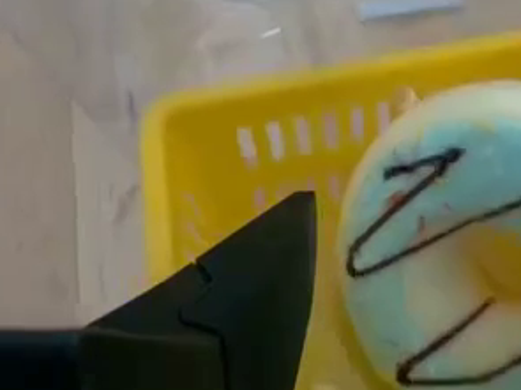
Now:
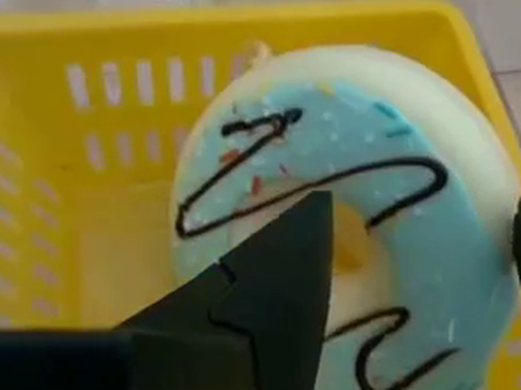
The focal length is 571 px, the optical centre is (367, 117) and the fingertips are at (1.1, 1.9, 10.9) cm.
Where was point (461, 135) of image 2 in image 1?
out of view
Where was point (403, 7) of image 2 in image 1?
out of view
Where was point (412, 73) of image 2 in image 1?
out of view
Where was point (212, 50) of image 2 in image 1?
[361, 100]
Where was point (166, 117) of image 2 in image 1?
[323, 164]
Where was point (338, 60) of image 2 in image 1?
[490, 99]
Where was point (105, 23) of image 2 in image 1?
[265, 88]
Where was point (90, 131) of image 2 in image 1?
[259, 184]
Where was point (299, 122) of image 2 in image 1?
[459, 161]
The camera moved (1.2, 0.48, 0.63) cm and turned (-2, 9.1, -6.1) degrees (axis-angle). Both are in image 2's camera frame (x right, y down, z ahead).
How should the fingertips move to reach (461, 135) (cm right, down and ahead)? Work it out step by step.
Match in image 1: out of view, so can't triangulate
Depth by eye: about 10.1 cm
Right of the camera = (x - centre x) * depth / focal length = (461 - 367) * 10.1 / 571 = 1.7 cm
Down from the camera = (y - centre y) * depth / focal length = (135 - 117) * 10.1 / 571 = 0.3 cm
From the fingertips = (right, down, depth) - fingertips = (1.7, 0.3, 10.1) - (1.1, 1.9, 10.9) = (0.6, -1.6, -0.8) cm
Would closing now pinch that exact spot? maybe
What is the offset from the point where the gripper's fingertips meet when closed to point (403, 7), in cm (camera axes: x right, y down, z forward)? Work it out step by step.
Match in image 1: out of view, so can't triangulate
Depth by eye: about 13.4 cm
Right of the camera = (x - centre x) * depth / focal length = (403 - 367) * 13.4 / 571 = 0.8 cm
Down from the camera = (y - centre y) * depth / focal length = (7 - 117) * 13.4 / 571 = -2.6 cm
From the fingertips = (right, down, depth) - fingertips = (0.8, -2.6, 13.4) - (1.1, 1.9, 10.9) = (-0.3, -4.5, 2.5) cm
Would closing now pinch that exact spot? no
